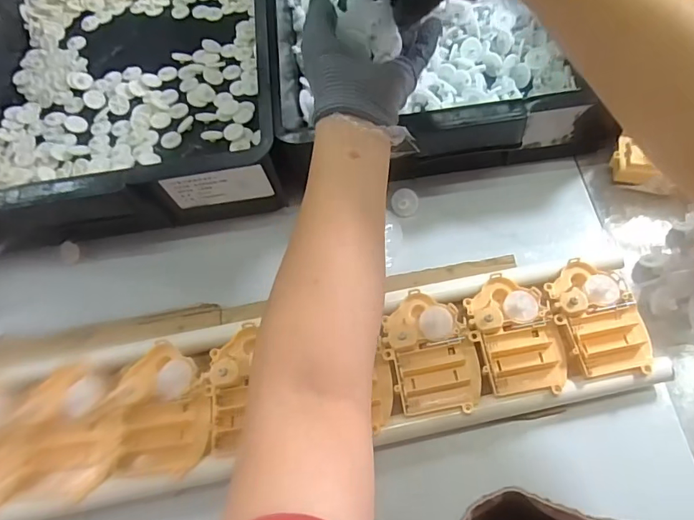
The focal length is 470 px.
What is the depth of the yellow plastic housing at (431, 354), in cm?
38.4
